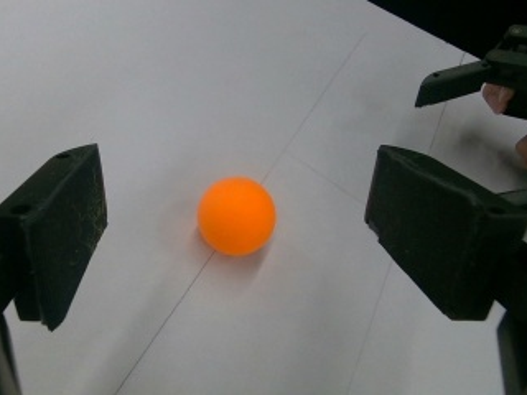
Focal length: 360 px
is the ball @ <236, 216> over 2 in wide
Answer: no
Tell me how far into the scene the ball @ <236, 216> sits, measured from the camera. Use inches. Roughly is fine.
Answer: 7 in
